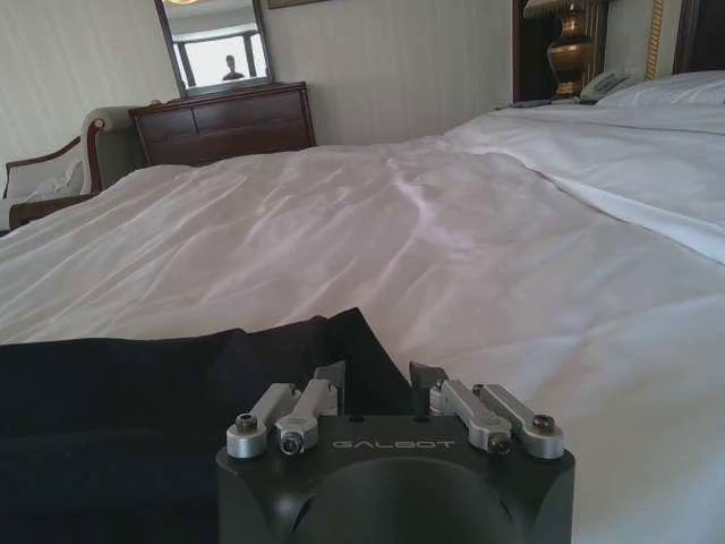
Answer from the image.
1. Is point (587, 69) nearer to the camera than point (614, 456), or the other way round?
point (614, 456)
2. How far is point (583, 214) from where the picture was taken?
roughly 1.9 feet
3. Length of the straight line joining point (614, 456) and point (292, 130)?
roughly 9.8 feet
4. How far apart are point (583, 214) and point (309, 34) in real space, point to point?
roughly 10.4 feet
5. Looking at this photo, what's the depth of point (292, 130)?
roughly 9.8 feet
